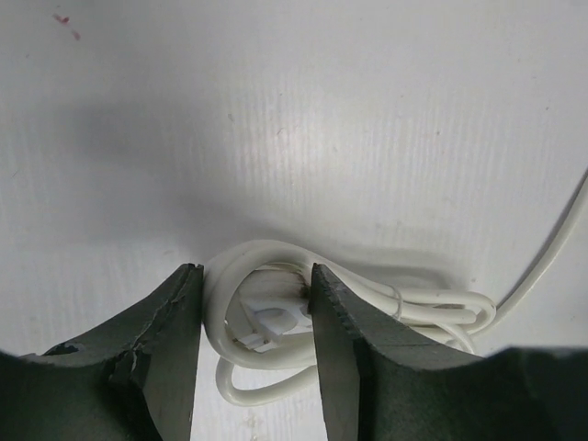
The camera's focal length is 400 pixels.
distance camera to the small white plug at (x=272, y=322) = 16.3 cm
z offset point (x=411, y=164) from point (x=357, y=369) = 14.2 cm
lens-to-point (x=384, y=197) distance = 21.9 cm
